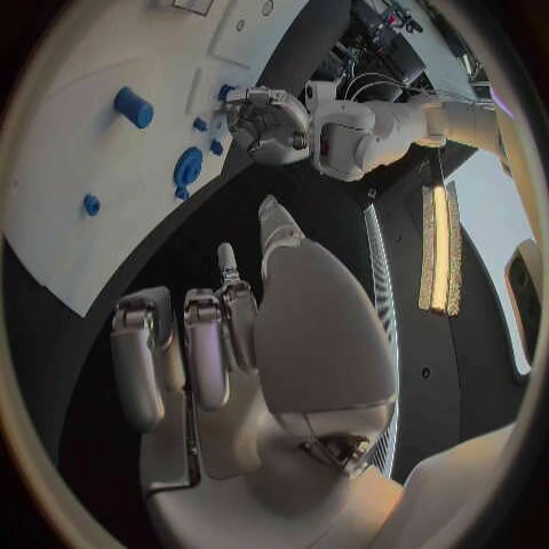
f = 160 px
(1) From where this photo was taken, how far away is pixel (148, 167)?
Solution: 0.5 ft
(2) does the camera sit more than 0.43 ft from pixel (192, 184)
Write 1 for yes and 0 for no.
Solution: 1
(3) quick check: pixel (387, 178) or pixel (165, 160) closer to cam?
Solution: Pixel (165, 160)
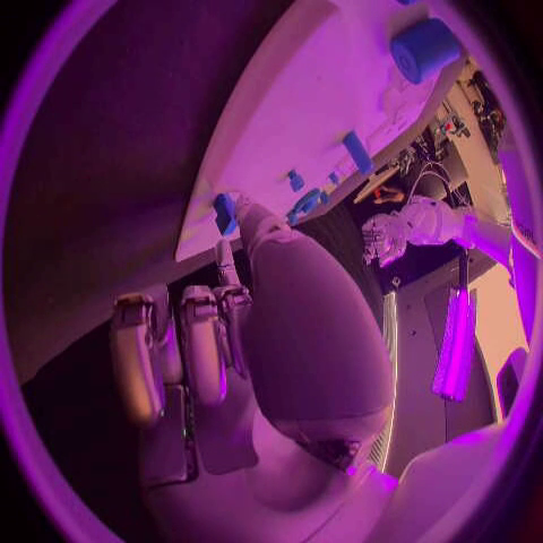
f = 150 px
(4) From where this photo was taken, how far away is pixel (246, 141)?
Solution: 0.2 ft
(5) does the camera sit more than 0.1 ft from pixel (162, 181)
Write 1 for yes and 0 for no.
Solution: 1
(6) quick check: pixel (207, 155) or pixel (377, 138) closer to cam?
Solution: Pixel (207, 155)
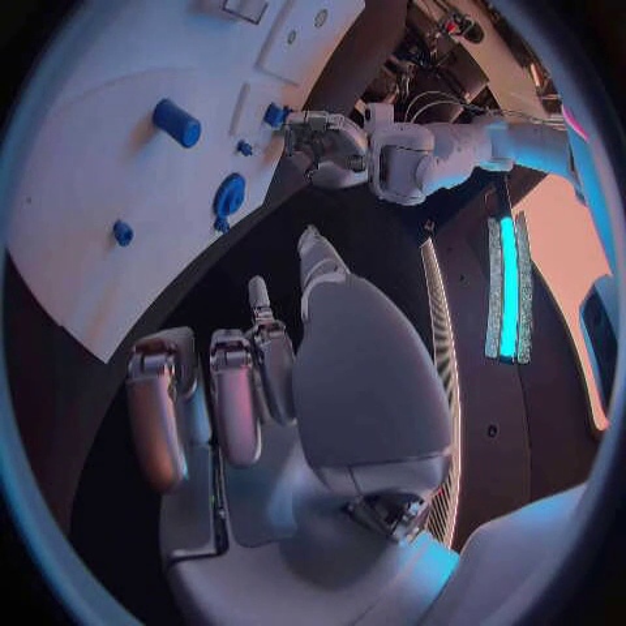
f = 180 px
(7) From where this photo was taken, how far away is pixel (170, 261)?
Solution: 0.6 ft
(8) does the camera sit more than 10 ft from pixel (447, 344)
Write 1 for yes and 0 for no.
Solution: 0
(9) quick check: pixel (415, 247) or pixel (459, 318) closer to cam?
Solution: Pixel (459, 318)
